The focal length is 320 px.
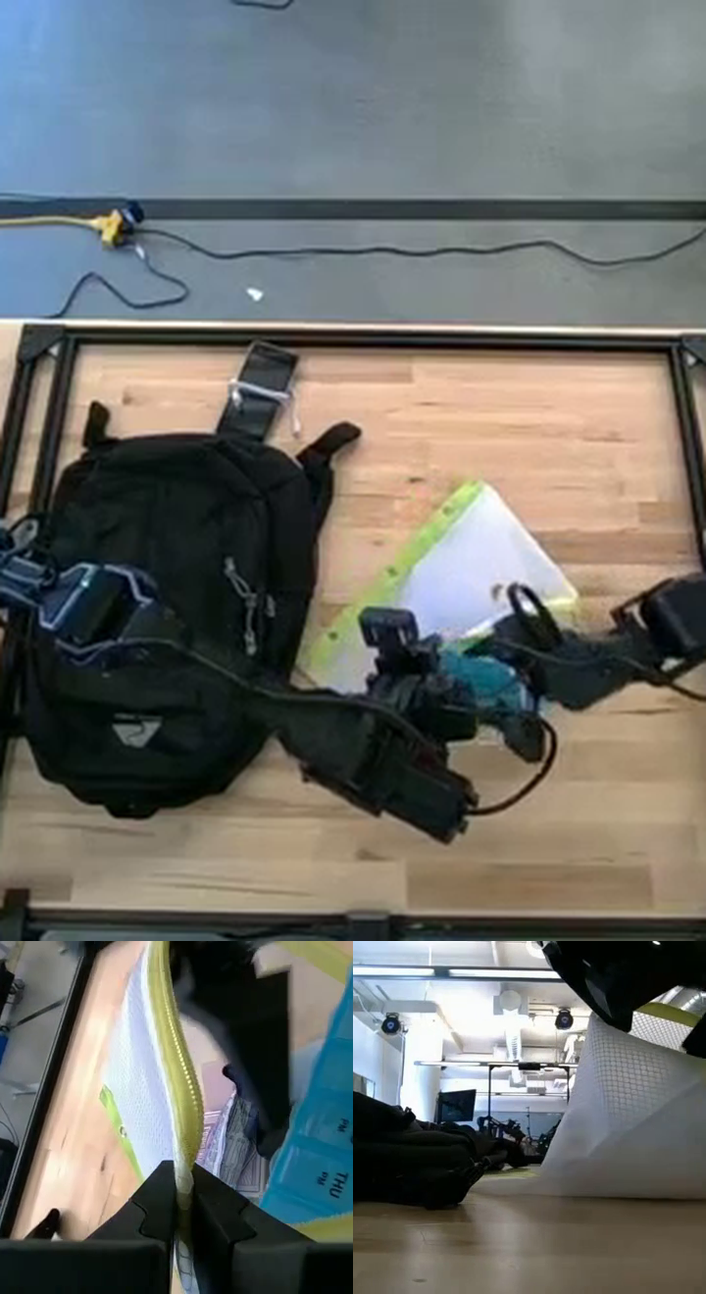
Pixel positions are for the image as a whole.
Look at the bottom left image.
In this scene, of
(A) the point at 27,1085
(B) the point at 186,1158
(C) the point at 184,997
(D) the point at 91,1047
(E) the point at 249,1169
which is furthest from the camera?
(A) the point at 27,1085

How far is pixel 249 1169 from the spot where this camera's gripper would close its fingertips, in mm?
133

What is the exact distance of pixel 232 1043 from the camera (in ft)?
0.461

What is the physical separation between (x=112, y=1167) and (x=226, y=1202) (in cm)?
30.5

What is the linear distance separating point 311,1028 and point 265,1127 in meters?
0.134

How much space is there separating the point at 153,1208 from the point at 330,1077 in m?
0.125

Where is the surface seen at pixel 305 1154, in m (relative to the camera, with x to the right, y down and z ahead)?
(0.061, 0.018, 0.156)

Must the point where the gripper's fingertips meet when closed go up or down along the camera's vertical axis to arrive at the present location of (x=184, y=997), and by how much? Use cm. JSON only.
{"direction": "up", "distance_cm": 7.0}

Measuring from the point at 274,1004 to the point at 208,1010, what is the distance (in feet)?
0.110

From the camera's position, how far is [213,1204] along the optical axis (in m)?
0.075

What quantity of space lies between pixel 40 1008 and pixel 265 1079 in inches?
150.74

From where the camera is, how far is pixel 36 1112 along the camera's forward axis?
52.7 cm

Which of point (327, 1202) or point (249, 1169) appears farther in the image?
point (249, 1169)

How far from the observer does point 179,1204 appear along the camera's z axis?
85 millimetres

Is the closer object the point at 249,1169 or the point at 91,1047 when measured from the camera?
the point at 249,1169

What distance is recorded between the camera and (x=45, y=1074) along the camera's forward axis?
1.774 feet

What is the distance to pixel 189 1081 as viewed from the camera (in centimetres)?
9.9

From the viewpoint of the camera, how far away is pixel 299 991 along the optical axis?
0.263 metres

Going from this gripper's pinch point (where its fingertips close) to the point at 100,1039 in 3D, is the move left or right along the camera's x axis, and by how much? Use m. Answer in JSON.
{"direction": "left", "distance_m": 0.117}

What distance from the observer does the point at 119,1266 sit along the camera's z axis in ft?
0.112

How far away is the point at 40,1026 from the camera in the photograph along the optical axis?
3.261 meters

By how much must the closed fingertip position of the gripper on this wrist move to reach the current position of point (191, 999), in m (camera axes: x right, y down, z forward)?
(0.005, -0.070, 0.025)

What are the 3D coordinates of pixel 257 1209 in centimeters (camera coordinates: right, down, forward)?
(1.8, 2.1, 7.2)

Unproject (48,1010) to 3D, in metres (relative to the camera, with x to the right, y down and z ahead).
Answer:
(-1.345, -1.127, 3.232)

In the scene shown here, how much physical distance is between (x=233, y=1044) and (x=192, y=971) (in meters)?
0.036

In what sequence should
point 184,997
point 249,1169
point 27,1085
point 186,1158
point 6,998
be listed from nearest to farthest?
1. point 186,1158
2. point 184,997
3. point 249,1169
4. point 27,1085
5. point 6,998

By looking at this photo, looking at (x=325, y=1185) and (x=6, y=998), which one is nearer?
(x=325, y=1185)
